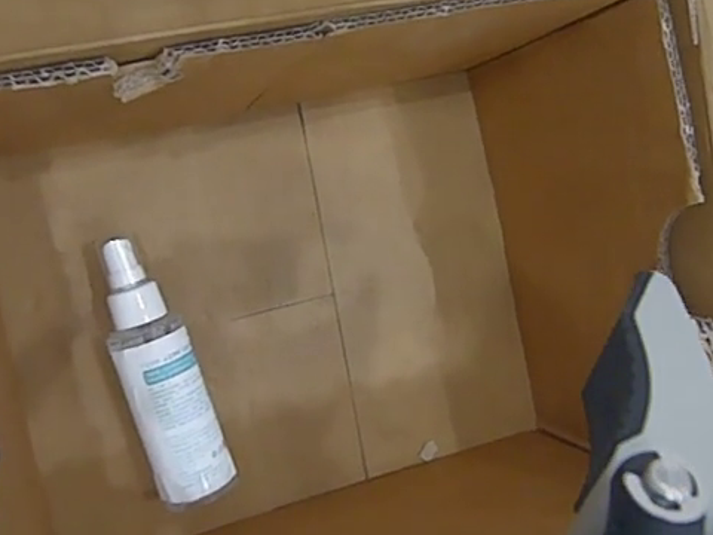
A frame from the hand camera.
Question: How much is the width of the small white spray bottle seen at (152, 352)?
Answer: 1.5 in

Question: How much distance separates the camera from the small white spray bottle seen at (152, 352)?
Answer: 13.5 in

